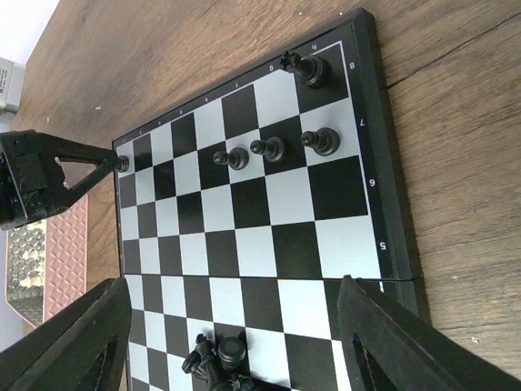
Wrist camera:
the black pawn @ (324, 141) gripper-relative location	Right 0.048 m, up 0.006 m, forward 0.108 m.
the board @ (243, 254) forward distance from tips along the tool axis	0.122 m.
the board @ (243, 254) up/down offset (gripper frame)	Down 0.079 m.
